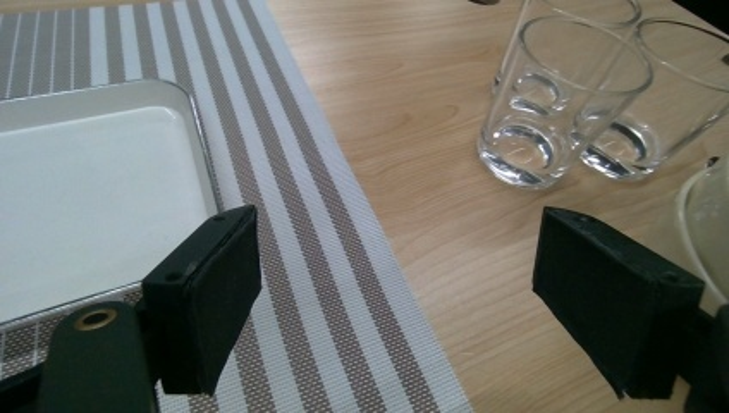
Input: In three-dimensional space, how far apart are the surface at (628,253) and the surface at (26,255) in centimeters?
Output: Approx. 25.5 cm
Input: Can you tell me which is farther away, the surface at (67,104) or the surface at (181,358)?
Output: The surface at (67,104)
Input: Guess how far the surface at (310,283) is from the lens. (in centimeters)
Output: Approx. 19.8 cm
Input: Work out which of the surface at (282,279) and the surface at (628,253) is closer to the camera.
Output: The surface at (628,253)
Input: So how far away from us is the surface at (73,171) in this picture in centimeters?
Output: Approx. 22.3 cm
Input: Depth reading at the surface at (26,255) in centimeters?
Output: Approx. 19.0 cm
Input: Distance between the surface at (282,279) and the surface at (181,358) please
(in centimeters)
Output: Approx. 13.0 cm
